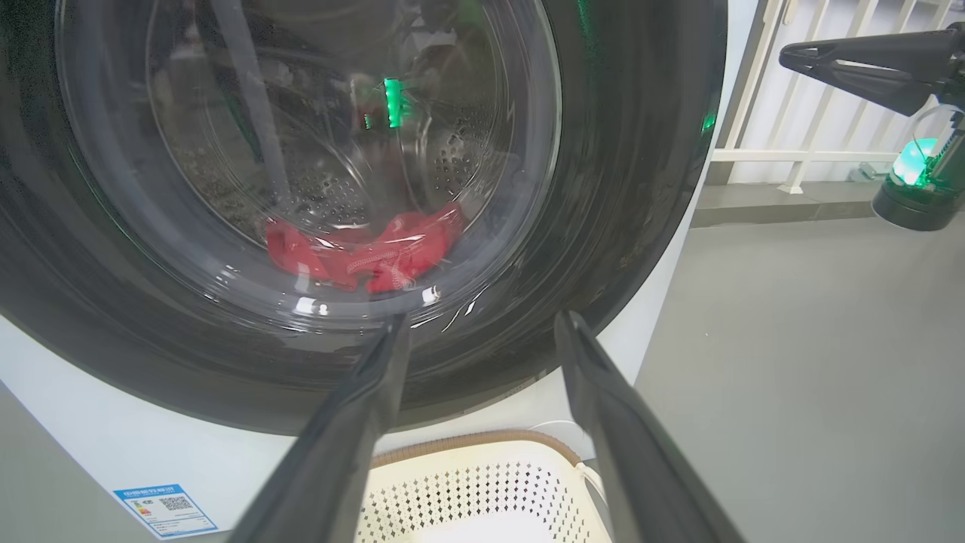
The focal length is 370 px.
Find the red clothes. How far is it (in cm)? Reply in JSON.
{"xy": [361, 256], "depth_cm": 36.1}
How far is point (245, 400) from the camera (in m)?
0.298
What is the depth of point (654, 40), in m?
0.212
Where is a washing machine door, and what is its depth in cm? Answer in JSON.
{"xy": [641, 188], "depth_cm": 26.2}
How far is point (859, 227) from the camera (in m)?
1.372
